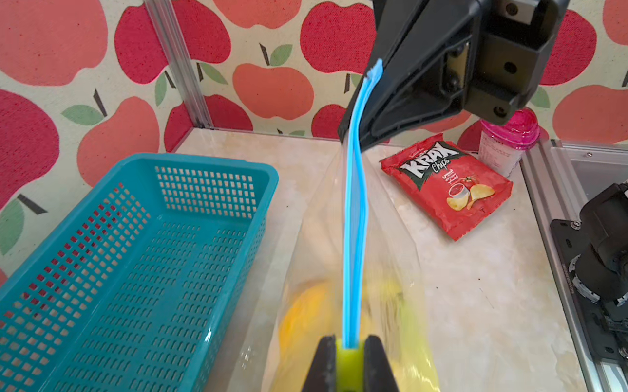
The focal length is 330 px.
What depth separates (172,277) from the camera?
522mm

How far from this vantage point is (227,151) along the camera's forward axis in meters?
0.720

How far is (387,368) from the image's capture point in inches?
3.22

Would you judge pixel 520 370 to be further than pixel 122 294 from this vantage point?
No

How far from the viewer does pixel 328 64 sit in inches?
25.64

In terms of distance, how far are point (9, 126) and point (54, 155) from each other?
7.0cm

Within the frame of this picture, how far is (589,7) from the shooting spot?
1.504 feet

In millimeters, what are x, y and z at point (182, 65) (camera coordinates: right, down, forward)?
(-282, -271, 731)

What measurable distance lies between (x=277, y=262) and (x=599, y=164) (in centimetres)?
63.3

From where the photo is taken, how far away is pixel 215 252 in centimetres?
54.3

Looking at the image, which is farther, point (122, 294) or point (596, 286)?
point (122, 294)

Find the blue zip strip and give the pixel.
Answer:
(354,235)

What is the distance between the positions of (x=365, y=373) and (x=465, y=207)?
504mm

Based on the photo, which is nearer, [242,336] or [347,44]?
[242,336]

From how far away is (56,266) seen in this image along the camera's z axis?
1.509 feet

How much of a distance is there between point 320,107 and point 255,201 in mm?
290

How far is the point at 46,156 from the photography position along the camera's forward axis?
52.6 cm

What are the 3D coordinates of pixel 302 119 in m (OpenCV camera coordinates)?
(-0.023, -0.171, 0.766)
